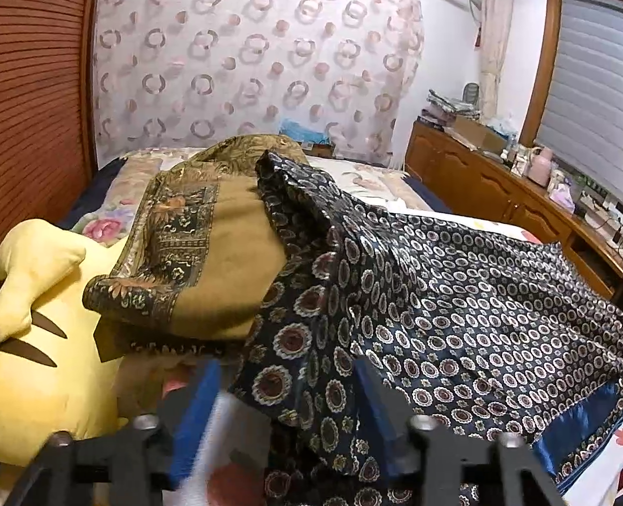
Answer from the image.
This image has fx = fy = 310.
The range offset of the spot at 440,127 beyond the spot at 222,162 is 161.0 cm.
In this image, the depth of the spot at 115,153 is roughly 170.4 cm.
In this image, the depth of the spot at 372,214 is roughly 31.2 cm.
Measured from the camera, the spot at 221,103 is 176.2 cm away.
